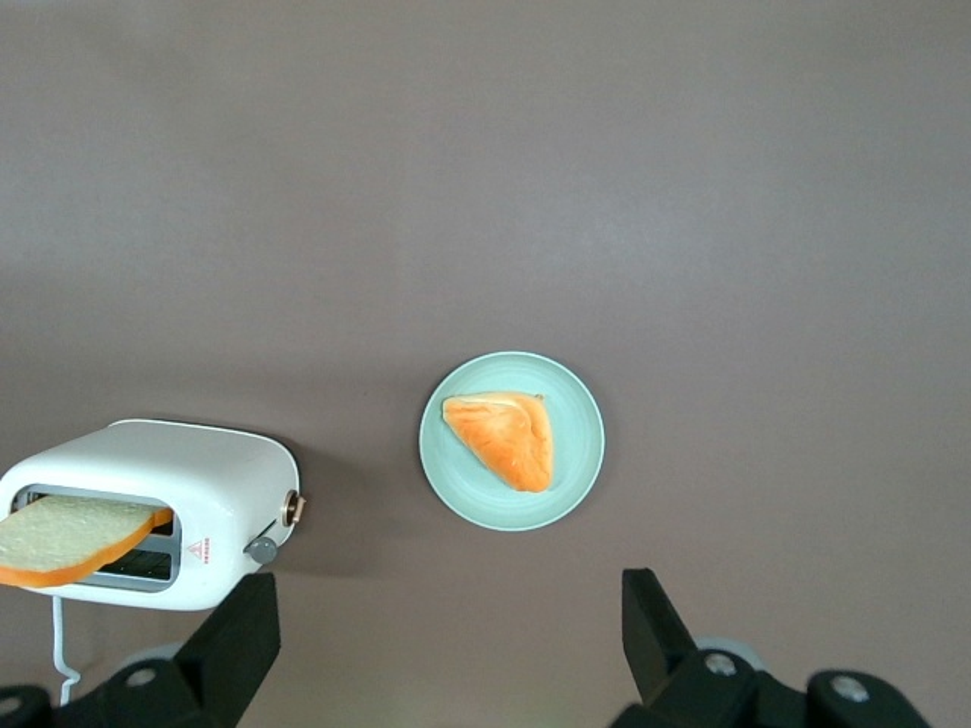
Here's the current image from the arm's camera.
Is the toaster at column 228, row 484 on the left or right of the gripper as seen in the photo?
left
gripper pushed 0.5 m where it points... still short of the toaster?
no
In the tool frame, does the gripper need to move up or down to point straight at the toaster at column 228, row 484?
down
